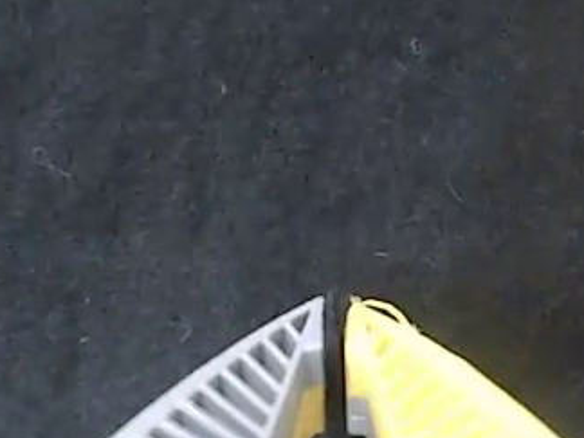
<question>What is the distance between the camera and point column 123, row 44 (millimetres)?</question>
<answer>The depth is 148 mm.</answer>
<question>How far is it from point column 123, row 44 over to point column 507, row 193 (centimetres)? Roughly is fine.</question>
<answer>7 cm</answer>
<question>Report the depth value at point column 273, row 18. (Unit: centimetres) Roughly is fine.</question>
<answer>Depth: 15 cm.</answer>
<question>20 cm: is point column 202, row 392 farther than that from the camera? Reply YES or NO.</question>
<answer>NO</answer>
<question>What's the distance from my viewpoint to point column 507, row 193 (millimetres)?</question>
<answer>Around 138 mm.</answer>
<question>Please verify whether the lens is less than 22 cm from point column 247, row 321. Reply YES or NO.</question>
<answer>YES</answer>
